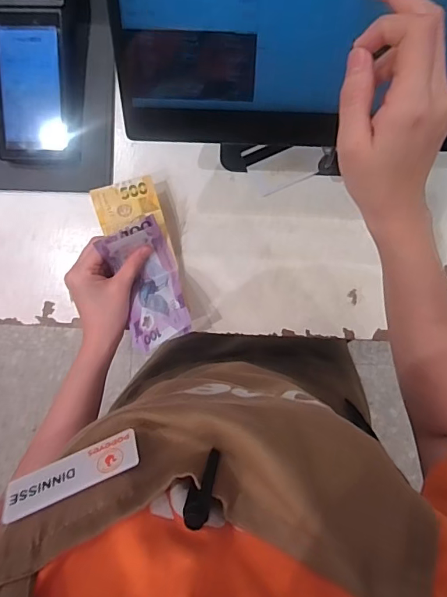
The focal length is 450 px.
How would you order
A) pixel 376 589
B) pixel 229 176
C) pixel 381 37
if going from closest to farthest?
pixel 376 589 < pixel 381 37 < pixel 229 176

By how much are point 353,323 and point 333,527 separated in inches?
12.56

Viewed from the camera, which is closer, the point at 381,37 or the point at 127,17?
the point at 381,37

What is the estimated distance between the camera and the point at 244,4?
0.295 m

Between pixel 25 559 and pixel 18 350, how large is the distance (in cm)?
120.9

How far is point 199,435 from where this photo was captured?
10.40 inches

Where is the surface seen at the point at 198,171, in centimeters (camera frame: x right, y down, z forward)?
(-2.9, -14.5, 50.2)

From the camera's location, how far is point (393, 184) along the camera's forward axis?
0.279 m

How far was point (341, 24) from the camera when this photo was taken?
30.3cm

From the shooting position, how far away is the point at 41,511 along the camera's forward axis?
0.235m

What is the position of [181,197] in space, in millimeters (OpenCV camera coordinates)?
(-47, -116, 504)

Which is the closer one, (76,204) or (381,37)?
(381,37)

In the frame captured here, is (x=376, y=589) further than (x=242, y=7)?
No

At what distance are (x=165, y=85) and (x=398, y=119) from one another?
16.55 inches

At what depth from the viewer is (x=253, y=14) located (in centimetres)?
29.8

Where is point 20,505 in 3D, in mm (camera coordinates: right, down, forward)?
(-105, 107, 236)

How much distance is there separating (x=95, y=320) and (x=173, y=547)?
274mm

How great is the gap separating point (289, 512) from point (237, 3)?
31.6cm

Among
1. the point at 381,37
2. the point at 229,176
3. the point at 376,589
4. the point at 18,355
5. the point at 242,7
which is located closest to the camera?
the point at 376,589

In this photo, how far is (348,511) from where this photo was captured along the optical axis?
0.226m

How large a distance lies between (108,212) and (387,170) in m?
0.287

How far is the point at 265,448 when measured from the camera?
0.245m

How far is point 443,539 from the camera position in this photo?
22.8 centimetres
